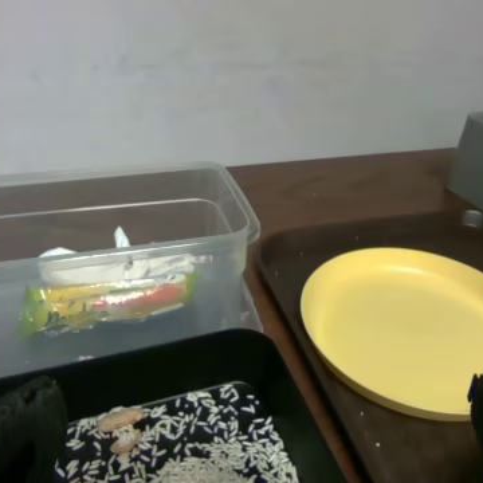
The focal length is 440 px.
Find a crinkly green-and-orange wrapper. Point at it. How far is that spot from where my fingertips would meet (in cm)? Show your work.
Where the fingertips would meet: pixel (261, 396), depth ≈ 9.5 cm
Crinkly green-and-orange wrapper: pixel (66, 307), depth ≈ 25.8 cm
Forward = object depth − fingertip depth = 25.8 − 9.5 = 16.3 cm
Right of the fingertips ≈ -11.7 cm
Down from the fingertips ≈ 0.5 cm
Straight-line distance = √(forward² + right² + down²) = √(16.3² + (-11.7)² + 0.5²) = 20.1 cm
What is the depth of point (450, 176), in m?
0.601
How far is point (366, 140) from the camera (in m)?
0.677
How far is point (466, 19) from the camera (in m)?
0.631
